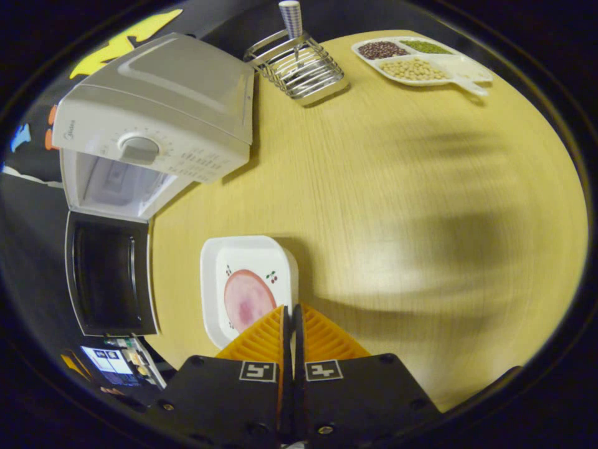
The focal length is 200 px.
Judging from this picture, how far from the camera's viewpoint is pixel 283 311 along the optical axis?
0.130m

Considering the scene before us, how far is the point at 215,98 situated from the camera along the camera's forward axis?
0.179 meters

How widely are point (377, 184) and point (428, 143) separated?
63 millimetres

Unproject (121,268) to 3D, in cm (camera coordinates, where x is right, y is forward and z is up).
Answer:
(-46.2, 35.3, -12.8)

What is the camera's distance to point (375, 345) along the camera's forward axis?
0.401 feet

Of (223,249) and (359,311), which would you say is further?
(223,249)

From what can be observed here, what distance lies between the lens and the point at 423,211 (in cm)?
12.4

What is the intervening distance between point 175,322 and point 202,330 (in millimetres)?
131

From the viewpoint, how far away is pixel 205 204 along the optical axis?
0.925 feet

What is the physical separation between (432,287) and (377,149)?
129 millimetres

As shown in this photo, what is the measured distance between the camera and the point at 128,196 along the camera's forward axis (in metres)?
0.366

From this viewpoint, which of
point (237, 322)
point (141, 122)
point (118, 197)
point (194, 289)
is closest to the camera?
point (141, 122)

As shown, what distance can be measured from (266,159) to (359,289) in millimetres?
182

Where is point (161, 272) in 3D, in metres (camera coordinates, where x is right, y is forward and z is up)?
(-0.321, 0.373, -0.128)

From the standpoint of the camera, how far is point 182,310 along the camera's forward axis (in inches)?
11.73

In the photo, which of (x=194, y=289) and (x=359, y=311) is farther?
(x=194, y=289)

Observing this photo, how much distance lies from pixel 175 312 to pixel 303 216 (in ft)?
1.184

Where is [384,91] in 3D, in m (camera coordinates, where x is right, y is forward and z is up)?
(0.090, 0.147, 0.154)

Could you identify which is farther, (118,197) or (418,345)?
(118,197)

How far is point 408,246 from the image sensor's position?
0.416 feet

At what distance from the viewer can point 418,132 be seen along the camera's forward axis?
129mm

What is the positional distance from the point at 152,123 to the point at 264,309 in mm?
219

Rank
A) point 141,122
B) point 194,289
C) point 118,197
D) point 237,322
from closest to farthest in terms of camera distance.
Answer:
point 141,122 → point 237,322 → point 194,289 → point 118,197
